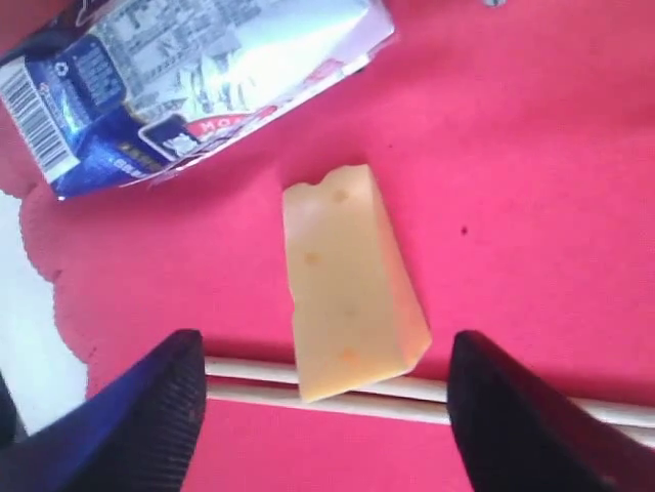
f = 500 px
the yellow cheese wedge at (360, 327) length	0.068 m
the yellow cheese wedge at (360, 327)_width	0.038 m
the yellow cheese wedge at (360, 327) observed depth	0.147 m
